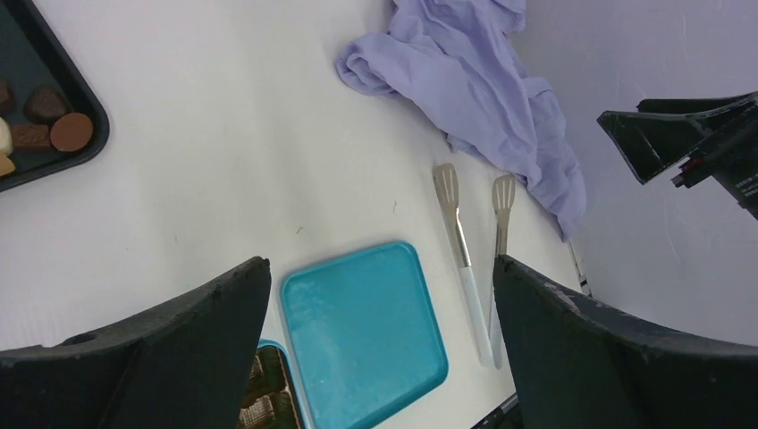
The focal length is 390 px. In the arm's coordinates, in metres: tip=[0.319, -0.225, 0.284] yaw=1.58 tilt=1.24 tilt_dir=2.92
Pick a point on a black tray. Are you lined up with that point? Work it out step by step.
Black tray: pixel (35, 62)
Spot straight below the gripper: (226, 305)
Gap right in the picture ≈ -0.175 m
Gap up in the picture ≈ 0.194 m
Picture right, in the arm's axes = (cos(yaw), sin(yaw)) = (cos(1.58), sin(1.58)) = (-0.009, 1.000)
Picture up, in the arm's axes = (-sin(yaw), cos(yaw)) = (-1.000, -0.009)
Move = gap right × picture right + gap up × picture up = -0.175 × (-0.009, 1.000) + 0.194 × (-1.000, -0.009) = (-0.192, -0.177) m
Goal = tip + move = (0.319, -0.225) + (-0.192, -0.177) = (0.127, -0.402) m
Length of the move = √((-0.192)² + (-0.177)²) = 0.261 m
Lined up (within 0.02 m)? 0.261 ≥ 0.02, so no
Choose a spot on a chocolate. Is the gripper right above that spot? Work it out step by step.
Chocolate: pixel (46, 107)
Spot straight below the gripper: (226, 305)
Gap right in the picture ≈ -0.160 m
Gap up in the picture ≈ 0.150 m
Picture right, in the arm's axes = (cos(yaw), sin(yaw)) = (cos(1.58), sin(1.58)) = (-0.009, 1.000)
Picture up, in the arm's axes = (-sin(yaw), cos(yaw)) = (-1.000, -0.009)
Move = gap right × picture right + gap up × picture up = -0.160 × (-0.009, 1.000) + 0.150 × (-1.000, -0.009) = (-0.149, -0.161) m
Goal = tip + move = (0.319, -0.225) + (-0.149, -0.161) = (0.170, -0.386) m
Length of the move = √((-0.149)² + (-0.161)²) = 0.219 m
Lined up (within 0.02 m)? 0.219 ≥ 0.02, so no
